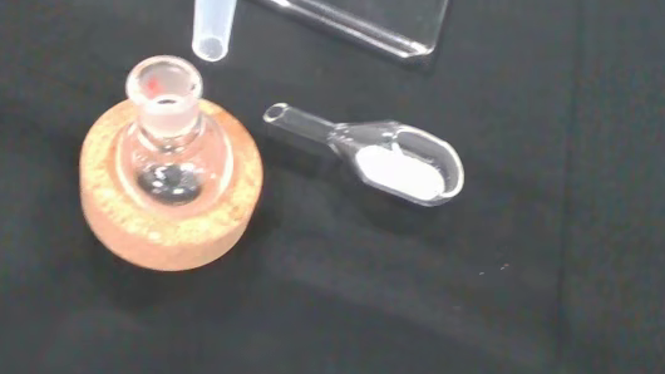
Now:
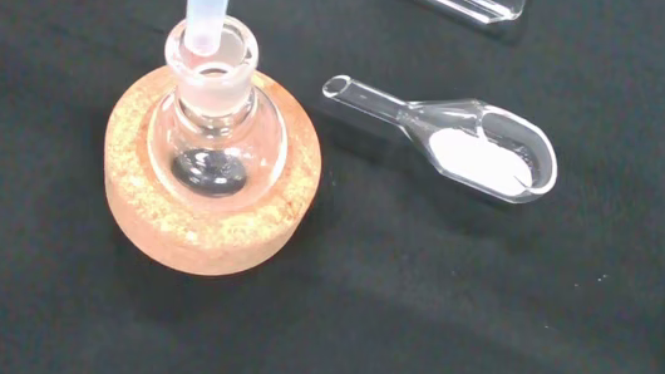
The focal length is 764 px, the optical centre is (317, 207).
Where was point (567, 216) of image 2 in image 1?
[475, 217]
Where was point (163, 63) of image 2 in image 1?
[126, 97]
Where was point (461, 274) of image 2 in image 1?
[384, 266]
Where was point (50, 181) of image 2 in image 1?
[34, 196]
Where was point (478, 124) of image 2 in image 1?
[394, 141]
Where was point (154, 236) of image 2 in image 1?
[123, 237]
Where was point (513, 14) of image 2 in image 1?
[427, 49]
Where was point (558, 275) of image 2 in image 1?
[467, 266]
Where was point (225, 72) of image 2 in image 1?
[175, 101]
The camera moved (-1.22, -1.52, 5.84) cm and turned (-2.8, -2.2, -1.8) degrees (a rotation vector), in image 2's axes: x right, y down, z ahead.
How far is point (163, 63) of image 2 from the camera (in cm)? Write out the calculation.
Same point in image 1: (126, 97)
Lens distortion: small
Without the rotation = (126, 97) rotated by (2.8, 2.2, 1.8) degrees = (160, 54)
Shift in y = 54 − 63 = -9 px, too small to triangulate
Estimated depth ≈ 32.0 cm
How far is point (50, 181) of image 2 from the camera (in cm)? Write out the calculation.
Same point in image 1: (34, 196)
Lens distortion: small
Without the rotation = (34, 196) rotated by (2.8, 2.2, 1.8) degrees = (67, 151)
Shift in y = 151 − 181 = -30 px
Pixels from centre = 151 − 207 = -56 px
Depth = (focal length × move down − pixels from centre × move ahead) / shift = (764 × (-1.52) − (-56) × 5.84) / (-30) = (-1161.28 − (-327.04)) / (-30) = -834.24 / (-30) = 27.8 cm
